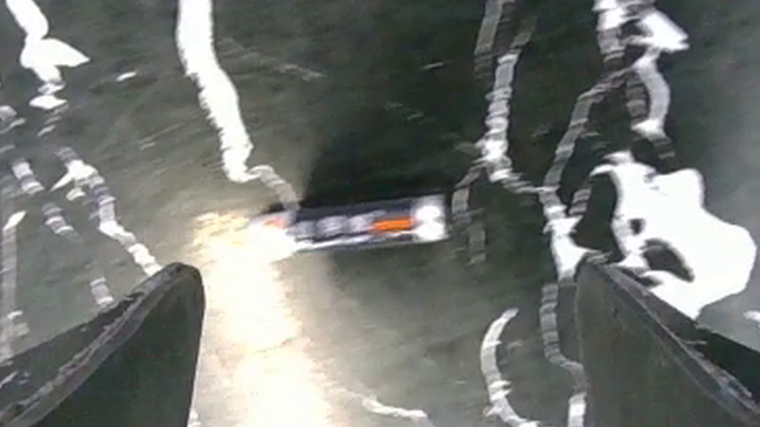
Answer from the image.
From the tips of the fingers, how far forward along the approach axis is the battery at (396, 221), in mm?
Approximately 25 millimeters.

